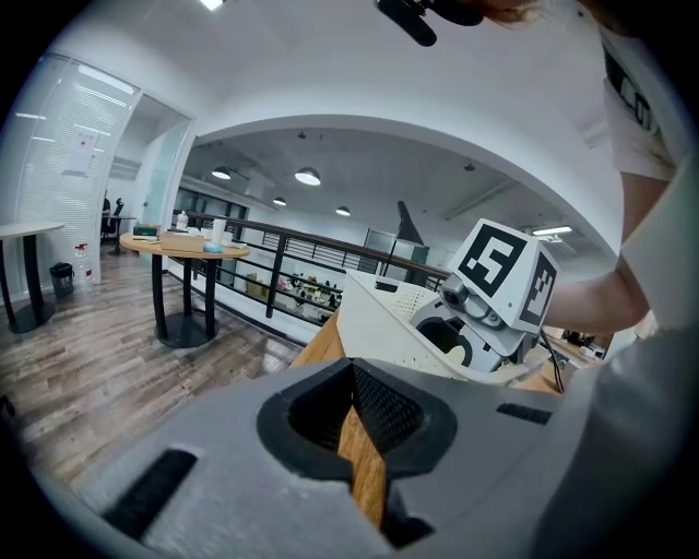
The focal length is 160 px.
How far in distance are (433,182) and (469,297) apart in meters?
4.624

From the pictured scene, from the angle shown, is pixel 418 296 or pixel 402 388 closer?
pixel 402 388

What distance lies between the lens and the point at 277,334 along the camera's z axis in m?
1.438

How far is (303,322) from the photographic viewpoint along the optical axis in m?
1.635

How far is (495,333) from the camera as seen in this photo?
10.6 cm

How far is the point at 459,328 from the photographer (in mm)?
148

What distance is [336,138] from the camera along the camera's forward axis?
2.784 meters

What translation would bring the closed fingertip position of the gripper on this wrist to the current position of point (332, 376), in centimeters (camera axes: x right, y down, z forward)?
(-1.7, 0.1, -2.8)

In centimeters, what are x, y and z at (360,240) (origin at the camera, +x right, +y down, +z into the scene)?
(48.5, -145.2, 634.5)

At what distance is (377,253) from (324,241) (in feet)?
1.425

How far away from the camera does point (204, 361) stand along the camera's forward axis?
0.819 meters

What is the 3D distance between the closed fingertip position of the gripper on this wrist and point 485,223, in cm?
15.3

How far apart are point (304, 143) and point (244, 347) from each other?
4.131 meters

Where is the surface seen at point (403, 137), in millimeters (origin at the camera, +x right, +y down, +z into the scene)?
(507, -1301, 1202)

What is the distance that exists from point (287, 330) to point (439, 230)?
19.005ft

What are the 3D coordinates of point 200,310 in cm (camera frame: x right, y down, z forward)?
(-145.7, 32.5, 128.0)

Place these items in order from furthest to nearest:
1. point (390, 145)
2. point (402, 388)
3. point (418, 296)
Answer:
point (390, 145), point (418, 296), point (402, 388)

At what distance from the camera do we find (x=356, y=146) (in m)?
2.978

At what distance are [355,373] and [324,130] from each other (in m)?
3.901

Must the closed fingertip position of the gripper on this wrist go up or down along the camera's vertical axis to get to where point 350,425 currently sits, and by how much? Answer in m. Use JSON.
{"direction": "down", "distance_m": 0.124}

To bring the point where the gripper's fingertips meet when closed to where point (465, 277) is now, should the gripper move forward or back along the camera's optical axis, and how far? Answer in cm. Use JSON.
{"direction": "forward", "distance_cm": 2.0}

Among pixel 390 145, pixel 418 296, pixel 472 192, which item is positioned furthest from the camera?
pixel 472 192

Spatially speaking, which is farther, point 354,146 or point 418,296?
point 354,146

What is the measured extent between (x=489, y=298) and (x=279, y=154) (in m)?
5.221

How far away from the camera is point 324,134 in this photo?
2718 mm

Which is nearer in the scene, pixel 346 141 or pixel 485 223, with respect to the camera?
pixel 485 223

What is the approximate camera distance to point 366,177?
4166mm
